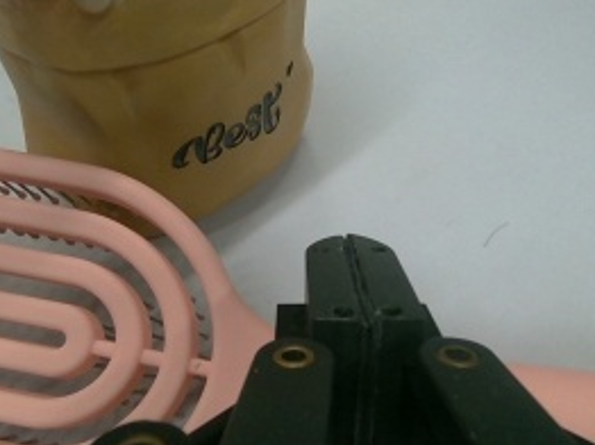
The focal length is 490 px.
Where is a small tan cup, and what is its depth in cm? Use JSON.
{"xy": [160, 76], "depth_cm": 9.9}
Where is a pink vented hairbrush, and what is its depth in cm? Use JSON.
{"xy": [71, 307], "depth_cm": 9.9}
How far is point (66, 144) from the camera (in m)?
0.114
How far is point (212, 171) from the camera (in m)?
0.127
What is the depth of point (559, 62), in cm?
18.5
